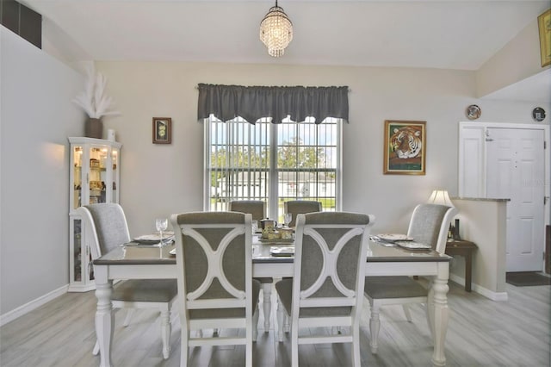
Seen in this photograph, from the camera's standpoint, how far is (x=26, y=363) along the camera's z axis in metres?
1.81

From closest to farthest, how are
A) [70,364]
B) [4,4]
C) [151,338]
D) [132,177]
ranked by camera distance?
[70,364], [151,338], [4,4], [132,177]

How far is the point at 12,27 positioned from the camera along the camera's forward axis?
2.62 meters

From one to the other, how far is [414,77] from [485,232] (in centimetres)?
210

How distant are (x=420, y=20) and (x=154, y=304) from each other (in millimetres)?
3651

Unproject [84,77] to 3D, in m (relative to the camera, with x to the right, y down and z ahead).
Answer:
(-2.32, -1.29, 3.38)

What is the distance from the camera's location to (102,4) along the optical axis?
2.79 meters

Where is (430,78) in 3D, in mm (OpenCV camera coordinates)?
(2067, -1392, 3697)

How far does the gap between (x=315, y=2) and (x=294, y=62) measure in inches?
31.2

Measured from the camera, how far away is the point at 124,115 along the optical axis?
3.50 metres

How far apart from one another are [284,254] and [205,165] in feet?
7.30

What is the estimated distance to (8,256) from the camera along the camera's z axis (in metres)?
2.39

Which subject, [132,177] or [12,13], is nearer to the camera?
[12,13]

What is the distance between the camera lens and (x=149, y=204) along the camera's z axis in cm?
352

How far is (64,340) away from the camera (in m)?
2.08

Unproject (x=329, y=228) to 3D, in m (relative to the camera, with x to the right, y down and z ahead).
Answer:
(0.29, 0.24, 1.50)

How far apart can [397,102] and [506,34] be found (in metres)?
1.32

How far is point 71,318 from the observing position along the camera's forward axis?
2441 millimetres

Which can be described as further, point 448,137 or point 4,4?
point 448,137

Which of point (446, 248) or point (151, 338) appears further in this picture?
point (446, 248)

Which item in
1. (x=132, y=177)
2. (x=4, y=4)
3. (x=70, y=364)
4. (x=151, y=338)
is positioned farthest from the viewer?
(x=132, y=177)

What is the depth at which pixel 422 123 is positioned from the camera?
3.68 meters

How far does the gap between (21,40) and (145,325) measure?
2752 millimetres
